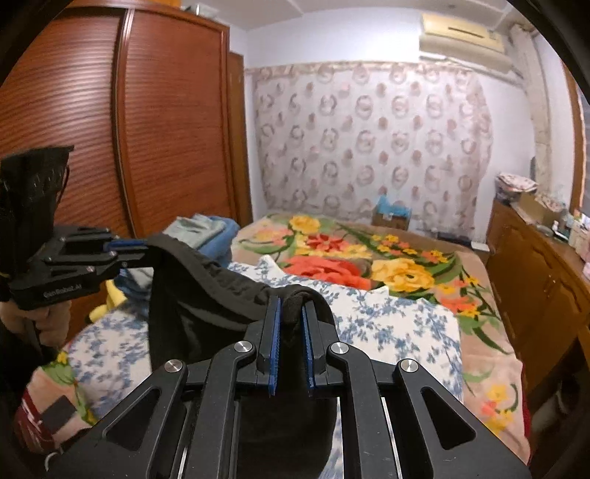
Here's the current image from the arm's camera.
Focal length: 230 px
camera depth of the spot at (347, 112): 1.7 m
camera depth of the spot at (385, 193): 1.9 m
camera depth of the spot at (200, 241): 0.4 m
camera depth of the spot at (384, 129): 1.6 m
camera depth of the spot at (301, 263): 1.1 m
